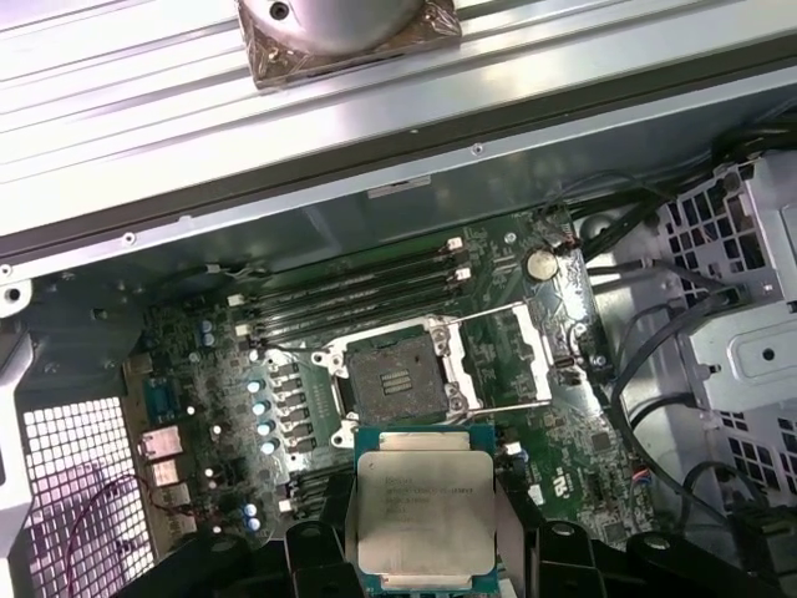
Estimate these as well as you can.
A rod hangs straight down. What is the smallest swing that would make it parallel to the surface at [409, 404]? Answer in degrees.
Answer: 85
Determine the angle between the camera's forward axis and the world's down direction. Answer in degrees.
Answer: 1
